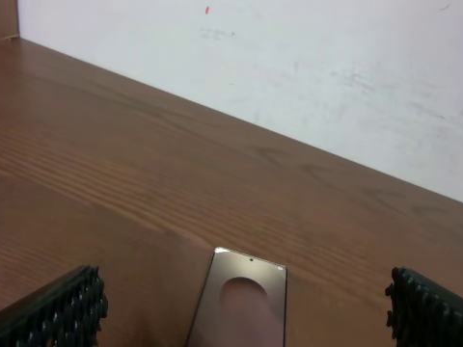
(1) what's the forward distance to the phone from the fingertips along the gripper's pointing direction
Measure in cm. A rough figure will do.
Solution: 11 cm more.
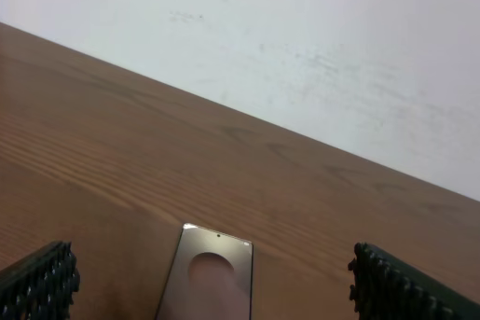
(2) what's the forward distance to the phone from the fingertips along the gripper's pointing direction
Measure in cm. A rough figure will do.
Solution: 11 cm more.
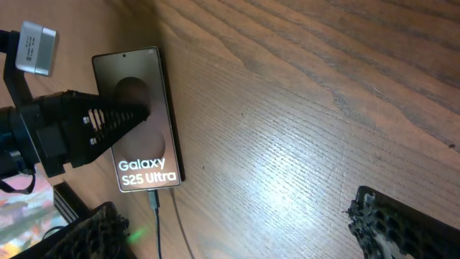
(3) what's the forward distance to the phone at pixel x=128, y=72 from the fingertips along the gripper's pointing direction
Measure in cm. A rough figure will do.
Solution: 18 cm more.
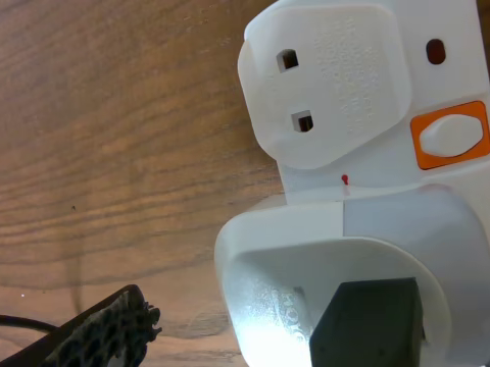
(4) what's the forward distance to the orange switch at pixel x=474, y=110 from the fingertips along the gripper's pointing direction
Measure in cm. A rough figure will do.
Solution: 2 cm more.
